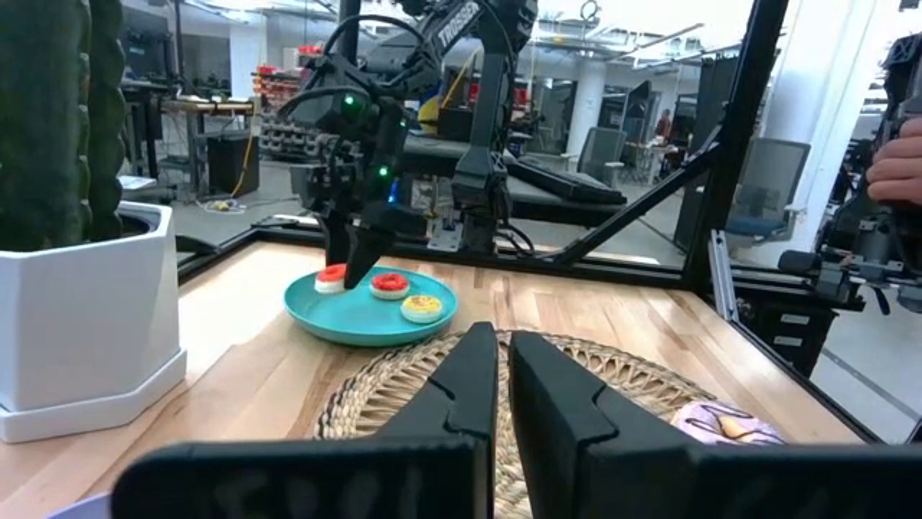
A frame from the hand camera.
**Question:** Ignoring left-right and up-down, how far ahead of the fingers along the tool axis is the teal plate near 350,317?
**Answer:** 11.6 in

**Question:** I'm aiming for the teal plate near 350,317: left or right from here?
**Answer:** Left

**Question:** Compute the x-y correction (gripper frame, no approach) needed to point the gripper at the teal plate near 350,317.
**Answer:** Left: 4.6 in; down: 5.5 in

